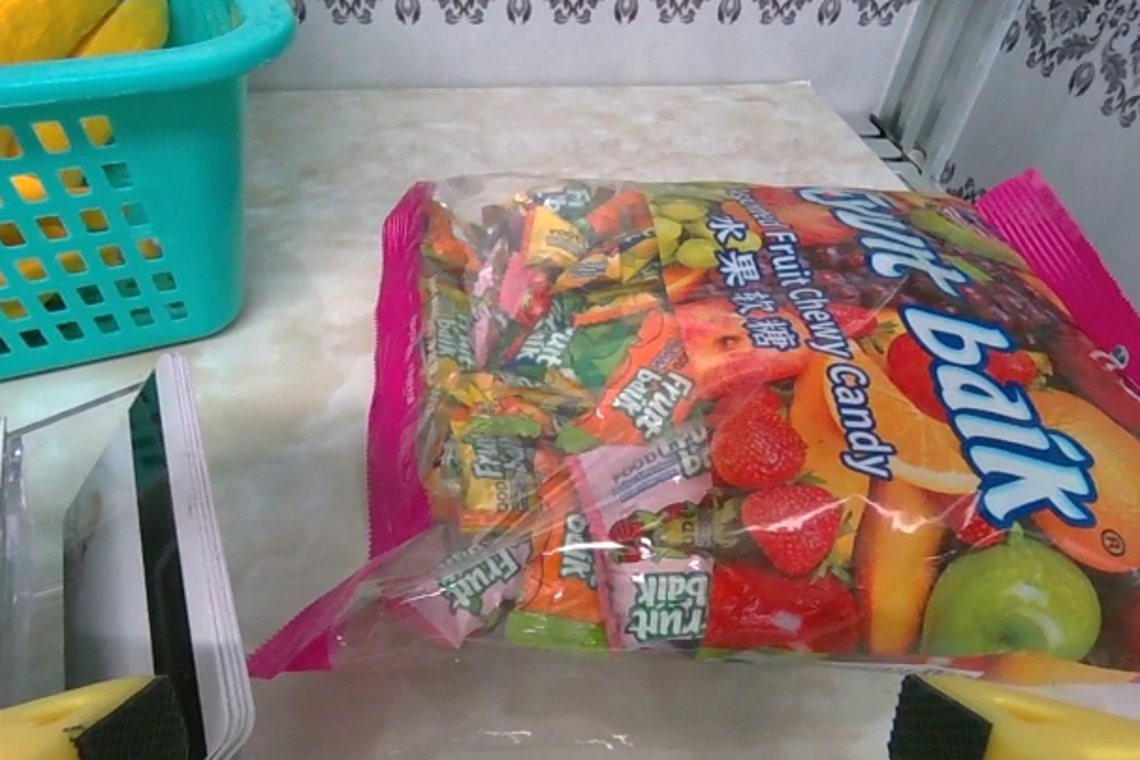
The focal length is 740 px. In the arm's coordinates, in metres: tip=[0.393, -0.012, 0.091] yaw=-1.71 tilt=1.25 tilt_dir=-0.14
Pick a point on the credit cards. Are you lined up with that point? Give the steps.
Credit cards: pixel (166, 540)
Going straight down, the gripper lands: below the picture
Gap right in the picture ≈ -0.065 m
Gap up in the picture ≈ 0.036 m
Picture right, in the arm's axes = (cos(yaw), sin(yaw)) = (cos(-1.71), sin(-1.71)) = (-0.139, -0.990)
Picture up, in the arm's axes = (-sin(yaw), cos(yaw)) = (0.990, -0.139)
Move = gap right · picture right + gap up · picture up = -0.065 · (-0.139, -0.990) + 0.036 · (0.990, -0.139) = (0.045, 0.059) m
Target = tip + move = (0.393, -0.012) + (0.045, 0.059) = (0.438, 0.047) m
Length of the move = √(0.045² + 0.059²) = 0.074 m
Lined up (within 0.02 m)? 0.074 ≥ 0.02, so no
